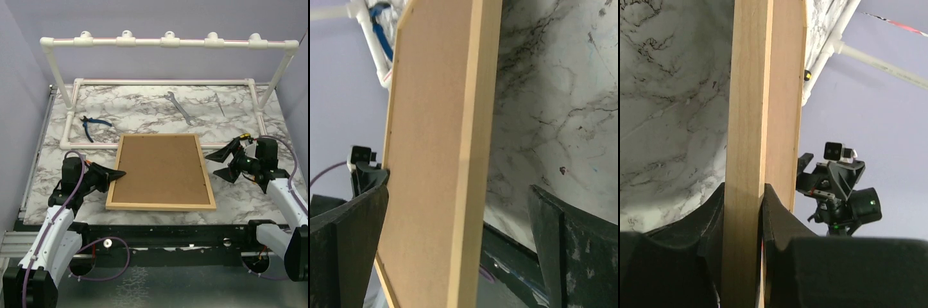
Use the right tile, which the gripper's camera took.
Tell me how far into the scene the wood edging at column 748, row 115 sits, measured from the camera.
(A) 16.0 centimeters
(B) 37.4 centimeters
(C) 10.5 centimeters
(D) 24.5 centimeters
(C)
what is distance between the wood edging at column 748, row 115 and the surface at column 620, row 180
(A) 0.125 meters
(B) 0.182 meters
(B)
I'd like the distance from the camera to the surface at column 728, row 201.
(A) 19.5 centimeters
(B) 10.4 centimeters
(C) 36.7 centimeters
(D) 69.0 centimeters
(B)
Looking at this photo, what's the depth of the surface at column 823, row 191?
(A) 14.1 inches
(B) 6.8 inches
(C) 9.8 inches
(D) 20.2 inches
(D)
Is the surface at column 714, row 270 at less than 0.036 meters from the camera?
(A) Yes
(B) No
(B)
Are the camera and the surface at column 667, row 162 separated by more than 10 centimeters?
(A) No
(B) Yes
(B)
